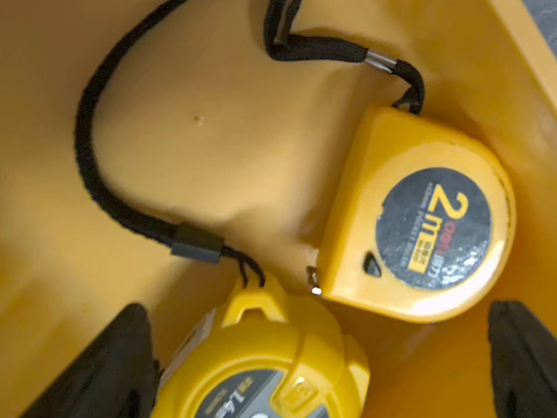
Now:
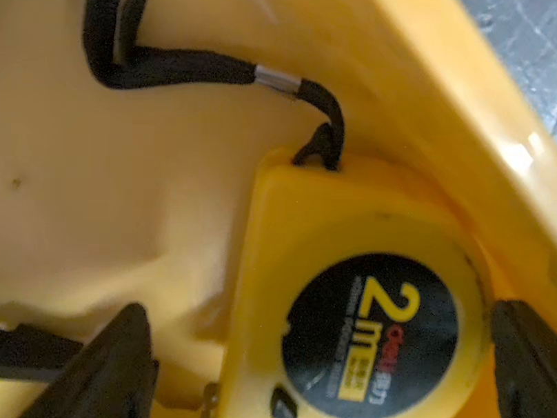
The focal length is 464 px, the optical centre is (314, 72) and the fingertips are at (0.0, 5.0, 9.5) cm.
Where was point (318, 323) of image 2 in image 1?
[401, 212]
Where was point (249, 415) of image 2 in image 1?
[349, 269]
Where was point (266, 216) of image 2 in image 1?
[374, 139]
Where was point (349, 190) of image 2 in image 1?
[427, 126]
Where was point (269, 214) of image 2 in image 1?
[376, 137]
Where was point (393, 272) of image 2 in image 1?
[453, 184]
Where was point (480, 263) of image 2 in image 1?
[508, 186]
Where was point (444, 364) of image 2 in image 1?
[478, 255]
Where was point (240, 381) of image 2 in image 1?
[345, 246]
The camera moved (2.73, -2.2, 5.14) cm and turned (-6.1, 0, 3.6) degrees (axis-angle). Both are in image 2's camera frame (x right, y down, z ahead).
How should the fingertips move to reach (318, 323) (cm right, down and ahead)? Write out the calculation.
Match in image 1: (401, 212)
Lens distortion: small
Corrected for the turn = (401, 212) rotated by (6.1, 0, -3.6) degrees = (406, 154)
Disparity in y = 154 − 323 = -169 px
Pixels from centre = 154 − 72 = 82 px
Depth = (focal length × move down − pixels from centre × move ahead) ÷ disparity = (464 × (-2.2) − 82 × 5.14) ÷ (-169) = (-1020.8 − 421.48) ÷ (-169) = -1442.28 ÷ (-169) = 8.5 cm
Right of the camera ≈ 0.1 cm
Down from the camera ≈ 4.3 cm
From the fingertips = (right, down, depth) − fingertips = (0.1, 4.3, 8.5) − (0.0, 5.0, 9.5) = (0.1, -0.7, -1.0) cm
If I closed now, would that point be between the fingertips? maybe
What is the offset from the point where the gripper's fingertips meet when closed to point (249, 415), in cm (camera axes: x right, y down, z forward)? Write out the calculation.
Match in image 1: (349, 269)
Lens distortion: small
Corrected for the turn = (349, 269) rotated by (6.1, 0, -3.6) degrees = (358, 211)
Disparity in y = 211 − 415 = -204 px
Pixels from centre = 211 − 72 = 139 px
Depth = (focal length × move down − pixels from centre × move ahead) ÷ disparity = (464 × (-2.2) − 139 × 5.14) ÷ (-204) = (-1020.8 − 714.46) ÷ (-204) = -1735.26 ÷ (-204) = 8.5 cm
Right of the camera ≈ -1.2 cm
Down from the camera ≈ 5.9 cm
From the fingertips = (right, down, depth) − fingertips = (-1.2, 5.9, 8.5) − (0.0, 5.0, 9.5) = (-1.2, 0.9, -1.0) cm
If I closed now, would that point be between the fingertips? yes
